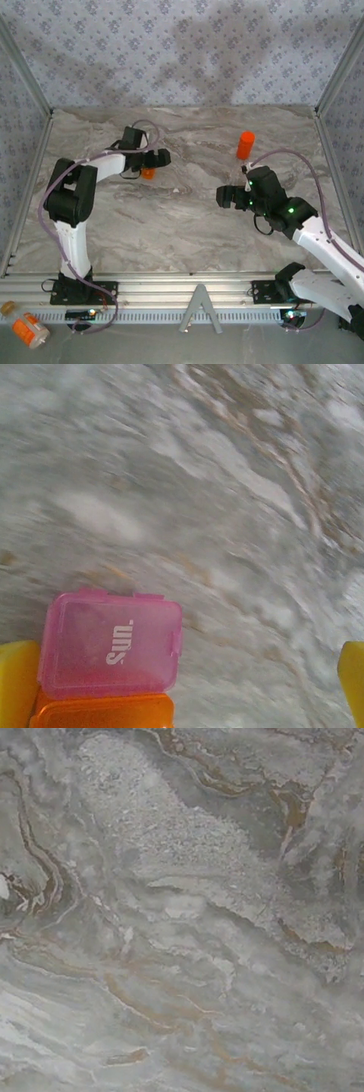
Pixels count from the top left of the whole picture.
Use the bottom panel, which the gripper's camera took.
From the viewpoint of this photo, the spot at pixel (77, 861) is 31 centimetres away.
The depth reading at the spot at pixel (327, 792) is 29 centimetres.
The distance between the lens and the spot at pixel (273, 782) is 30 centimetres.
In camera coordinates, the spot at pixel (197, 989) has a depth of 27 centimetres.
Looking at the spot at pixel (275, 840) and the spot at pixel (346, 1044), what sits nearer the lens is the spot at pixel (346, 1044).
